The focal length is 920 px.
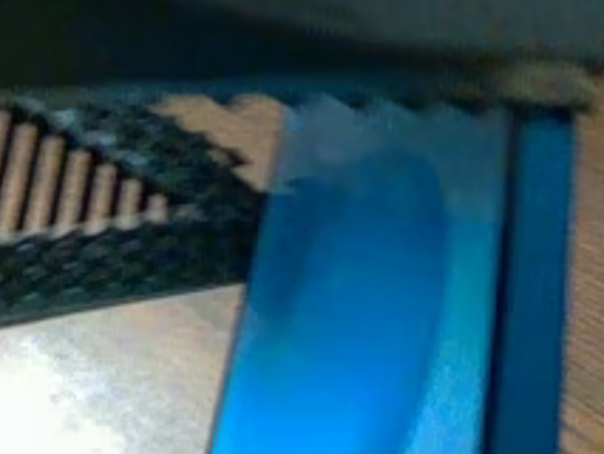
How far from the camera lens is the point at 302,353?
0.121m

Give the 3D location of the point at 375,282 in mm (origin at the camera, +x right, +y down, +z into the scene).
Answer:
(8, 6, 107)

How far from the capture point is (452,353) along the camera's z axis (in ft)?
0.289

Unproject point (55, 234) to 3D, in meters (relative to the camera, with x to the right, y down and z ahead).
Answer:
(-0.040, 0.001, 0.148)

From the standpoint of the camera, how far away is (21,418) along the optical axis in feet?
1.144

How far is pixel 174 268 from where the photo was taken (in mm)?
154

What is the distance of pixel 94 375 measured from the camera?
1.095 ft

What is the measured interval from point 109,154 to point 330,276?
0.179ft

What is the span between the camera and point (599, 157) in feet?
0.831

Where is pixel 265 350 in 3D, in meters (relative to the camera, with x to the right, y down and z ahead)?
(-0.006, 0.018, 0.133)

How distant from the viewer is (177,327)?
31.8 centimetres

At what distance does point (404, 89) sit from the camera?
0.082 meters

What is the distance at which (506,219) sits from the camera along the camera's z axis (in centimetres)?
8.8

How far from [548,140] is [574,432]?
167 mm

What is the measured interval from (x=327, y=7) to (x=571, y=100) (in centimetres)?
3.3

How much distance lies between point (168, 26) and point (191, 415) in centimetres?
25.7
